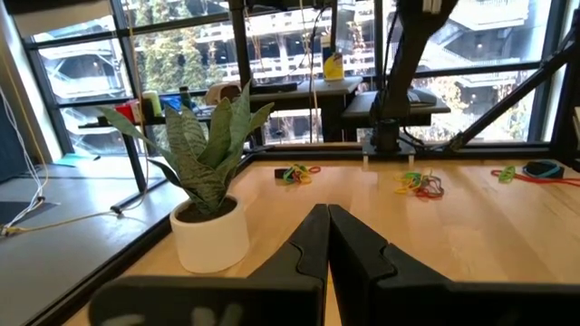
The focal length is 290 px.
| viewer distance to pixel <314, 198> | 56.7 cm |
| pixel <24, 216> depth | 280.2 cm |
| pixel <394, 190> range from camera | 56.4 cm |
| pixel <314, 198> → pixel <24, 216> length | 348.1 cm |
| pixel <66, 128> depth (from camera) | 435.2 cm |
| pixel <439, 150> depth | 69.7 cm |
| pixel <511, 228> depth (from camera) | 41.1 cm |
| pixel <48, 244> camera depth | 221.7 cm |
